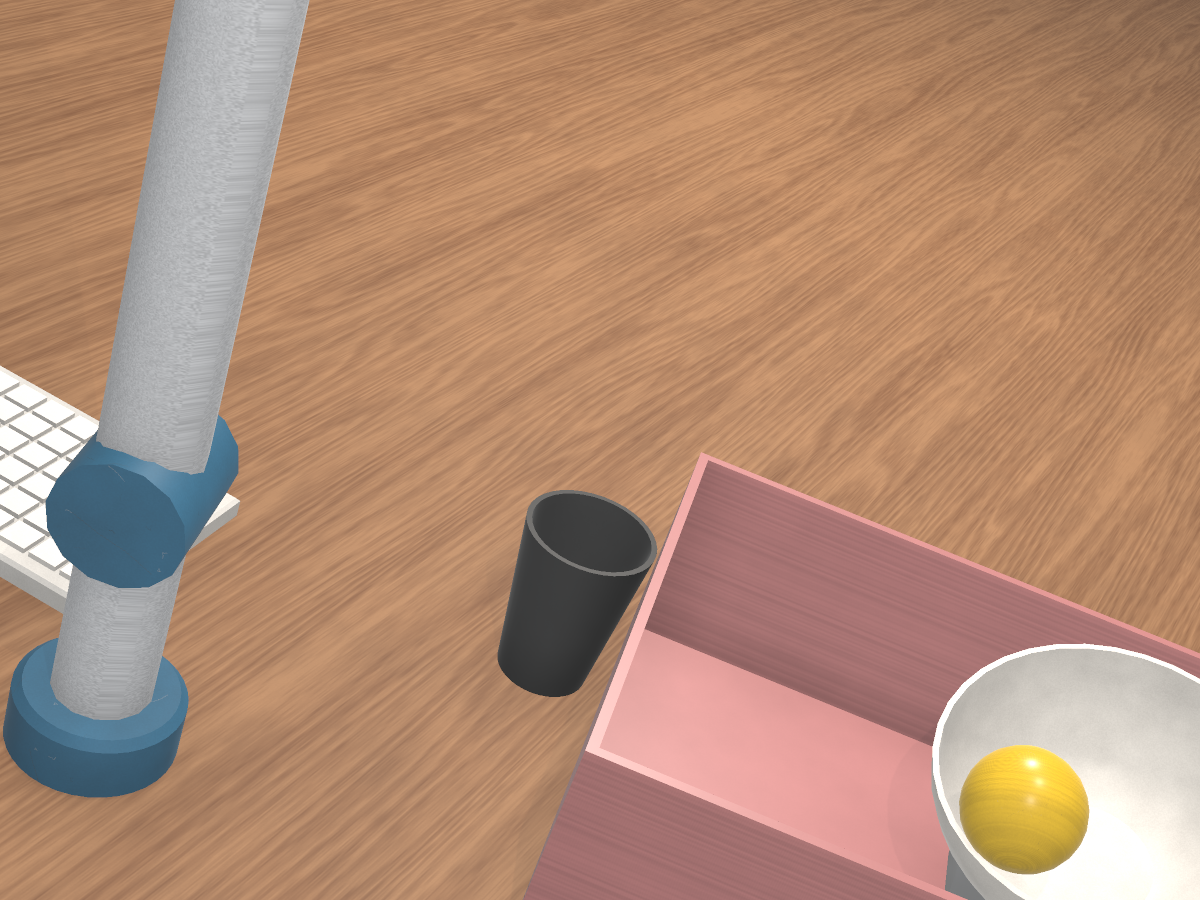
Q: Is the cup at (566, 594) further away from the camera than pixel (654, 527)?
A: no
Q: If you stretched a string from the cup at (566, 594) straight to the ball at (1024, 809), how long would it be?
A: approx. 247 mm
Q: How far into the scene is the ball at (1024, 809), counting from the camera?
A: approx. 790 mm
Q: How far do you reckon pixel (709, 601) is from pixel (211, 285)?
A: approx. 408 mm
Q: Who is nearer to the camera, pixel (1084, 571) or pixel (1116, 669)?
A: pixel (1116, 669)
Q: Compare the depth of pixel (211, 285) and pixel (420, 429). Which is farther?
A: pixel (420, 429)
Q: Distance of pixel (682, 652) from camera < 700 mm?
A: no
